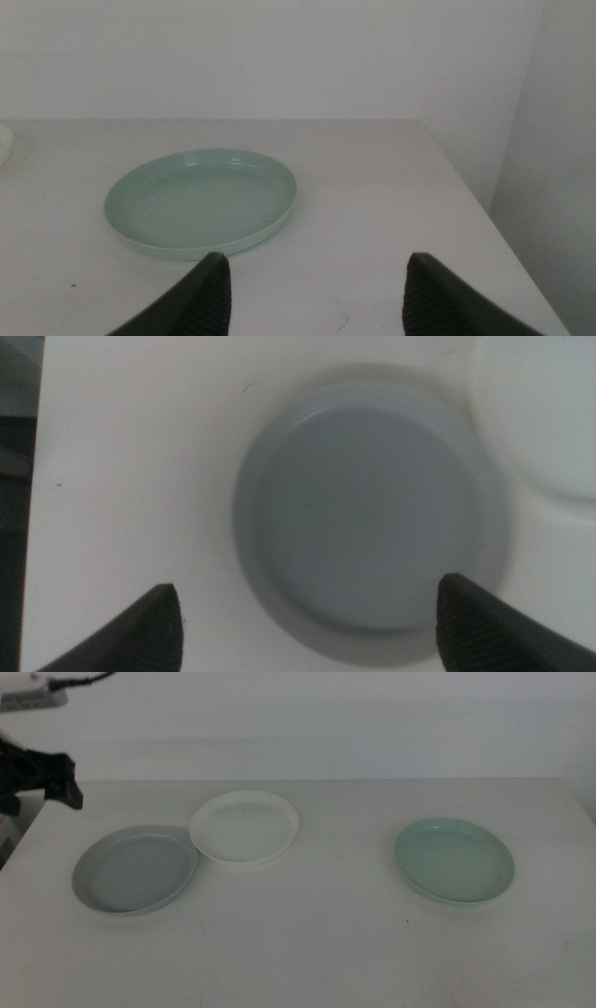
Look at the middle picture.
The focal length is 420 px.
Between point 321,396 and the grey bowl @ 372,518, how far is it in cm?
About 9.2 cm.
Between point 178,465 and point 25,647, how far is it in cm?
About 15.1 cm.
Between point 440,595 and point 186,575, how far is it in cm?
About 19.9 cm.
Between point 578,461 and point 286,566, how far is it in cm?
About 22.5 cm.
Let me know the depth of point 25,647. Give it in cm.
About 27.0 cm.
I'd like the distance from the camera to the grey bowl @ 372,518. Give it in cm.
About 29.3 cm.
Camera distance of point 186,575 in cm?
About 27.9 cm.
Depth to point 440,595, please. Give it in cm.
About 11.7 cm.
